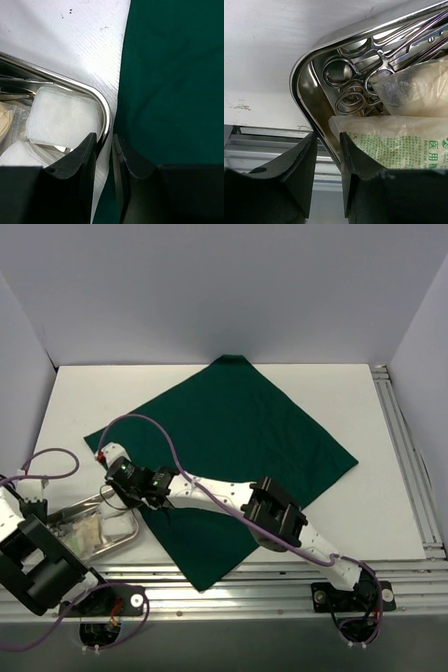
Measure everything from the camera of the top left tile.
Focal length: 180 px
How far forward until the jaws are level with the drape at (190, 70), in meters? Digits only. 0.07
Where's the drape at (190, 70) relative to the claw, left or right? right
